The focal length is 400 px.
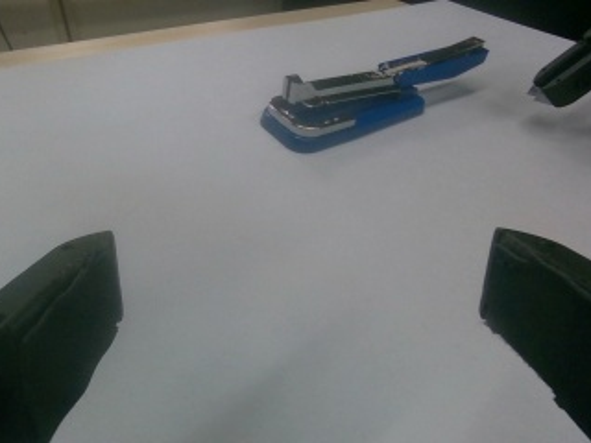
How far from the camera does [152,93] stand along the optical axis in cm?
31.6

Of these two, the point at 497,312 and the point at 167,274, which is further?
the point at 167,274

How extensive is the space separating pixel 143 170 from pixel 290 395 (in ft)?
0.532

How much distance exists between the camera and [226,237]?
211mm

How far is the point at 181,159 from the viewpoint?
256 mm

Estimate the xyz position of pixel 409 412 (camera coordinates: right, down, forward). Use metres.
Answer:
(0.043, 0.073, 0.156)

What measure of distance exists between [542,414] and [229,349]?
4.90 inches

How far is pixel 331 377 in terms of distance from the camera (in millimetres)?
162

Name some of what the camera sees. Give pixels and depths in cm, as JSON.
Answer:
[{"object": "stapler", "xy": [368, 98], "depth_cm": 30.6}]

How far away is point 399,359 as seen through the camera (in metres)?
0.172

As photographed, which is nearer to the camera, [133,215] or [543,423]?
[543,423]

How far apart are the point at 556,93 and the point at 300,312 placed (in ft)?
0.897

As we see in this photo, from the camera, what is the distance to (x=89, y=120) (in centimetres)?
27.7

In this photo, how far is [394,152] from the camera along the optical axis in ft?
0.953

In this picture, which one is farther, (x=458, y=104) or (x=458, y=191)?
(x=458, y=104)

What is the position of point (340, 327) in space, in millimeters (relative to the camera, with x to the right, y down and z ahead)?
(20, 47, 180)

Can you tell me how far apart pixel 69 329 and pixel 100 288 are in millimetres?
11

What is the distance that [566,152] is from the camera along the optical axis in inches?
12.47
